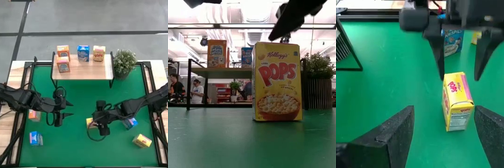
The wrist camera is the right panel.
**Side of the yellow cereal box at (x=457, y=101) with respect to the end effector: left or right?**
Right

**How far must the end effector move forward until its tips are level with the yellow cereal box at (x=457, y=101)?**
12.9 cm

